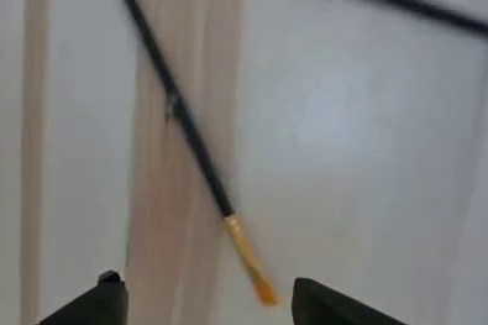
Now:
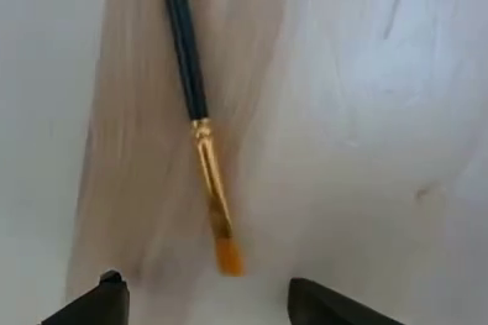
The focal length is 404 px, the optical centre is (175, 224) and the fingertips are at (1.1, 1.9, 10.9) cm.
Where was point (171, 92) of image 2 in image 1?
[201, 200]
